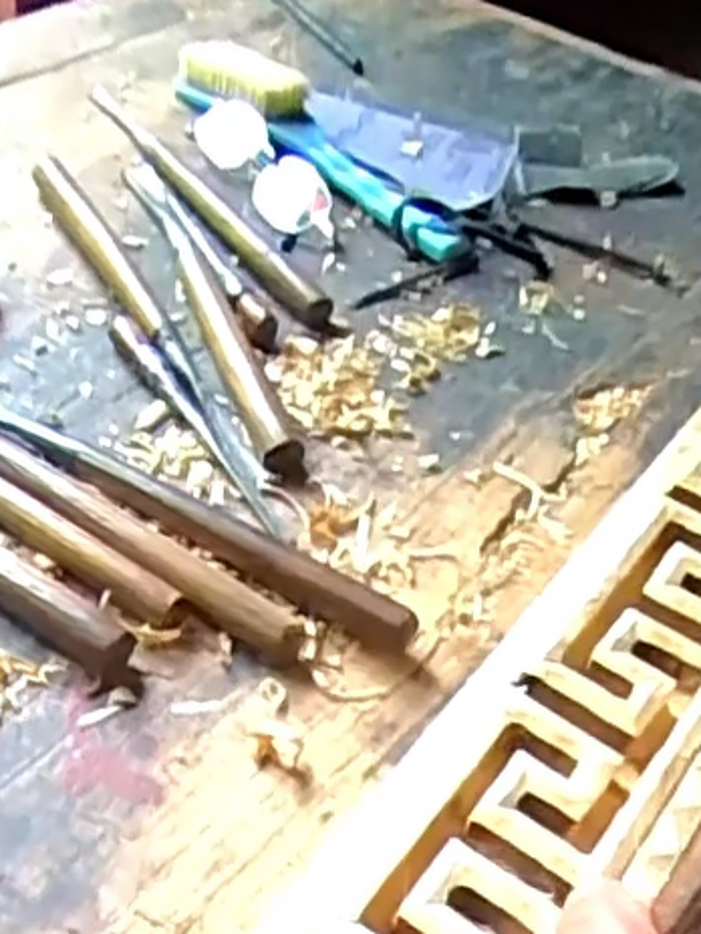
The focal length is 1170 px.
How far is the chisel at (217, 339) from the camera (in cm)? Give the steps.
Endpoints: (138, 166), (297, 482)
Physical size ≈ 16.5 cm
Size in pixels = √((297 − 138)² + (482 − 166)²) = 354 px
Distance = focal length × physical size ÷ size in pixels = 1170 × 16.5 ÷ 354 = 54.5 cm
